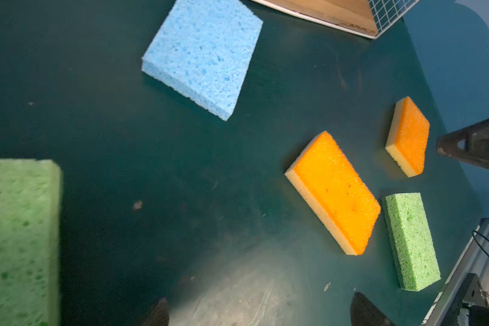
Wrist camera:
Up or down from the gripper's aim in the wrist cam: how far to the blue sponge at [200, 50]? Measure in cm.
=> 10.4 cm up.
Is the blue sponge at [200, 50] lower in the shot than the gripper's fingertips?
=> No.
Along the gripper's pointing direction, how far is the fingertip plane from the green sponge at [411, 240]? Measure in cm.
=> 14.3 cm.
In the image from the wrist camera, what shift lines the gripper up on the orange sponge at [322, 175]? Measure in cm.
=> 6.7 cm to the right, then 0.0 cm up.
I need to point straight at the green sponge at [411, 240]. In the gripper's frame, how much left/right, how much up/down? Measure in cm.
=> 20.1 cm to the right, then 9.3 cm down.
